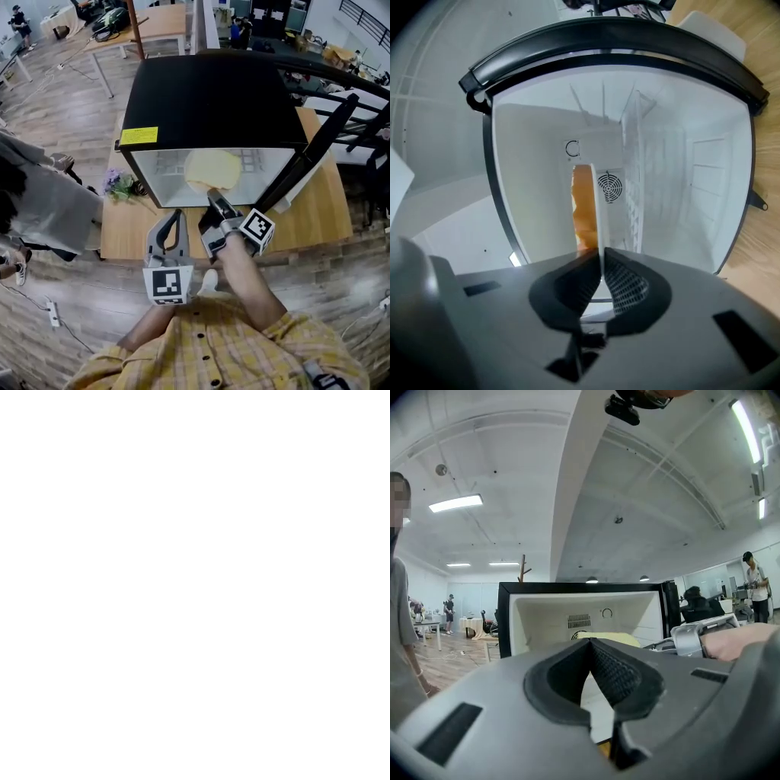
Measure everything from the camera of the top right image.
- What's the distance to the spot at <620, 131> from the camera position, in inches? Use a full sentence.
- The range from the camera to the spot at <620, 131> is 10.4 in.
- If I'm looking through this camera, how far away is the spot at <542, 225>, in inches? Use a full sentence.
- Measured from the camera, the spot at <542, 225> is 8.9 in away.
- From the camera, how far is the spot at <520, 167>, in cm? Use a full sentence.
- The spot at <520, 167> appears at a camera distance of 17.7 cm.
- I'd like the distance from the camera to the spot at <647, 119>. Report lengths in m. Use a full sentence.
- Looking through the camera, the spot at <647, 119> is about 0.218 m away.
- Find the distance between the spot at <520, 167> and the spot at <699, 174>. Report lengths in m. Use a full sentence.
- The segment joining the spot at <520, 167> and the spot at <699, 174> has a length of 0.407 m.
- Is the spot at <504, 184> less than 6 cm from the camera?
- No
